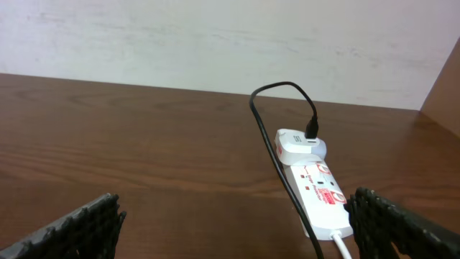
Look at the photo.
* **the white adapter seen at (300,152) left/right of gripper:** Right.
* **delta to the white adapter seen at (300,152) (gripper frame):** Right 0.105 m / down 0.102 m / forward 0.226 m.
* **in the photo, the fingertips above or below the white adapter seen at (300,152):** Below.
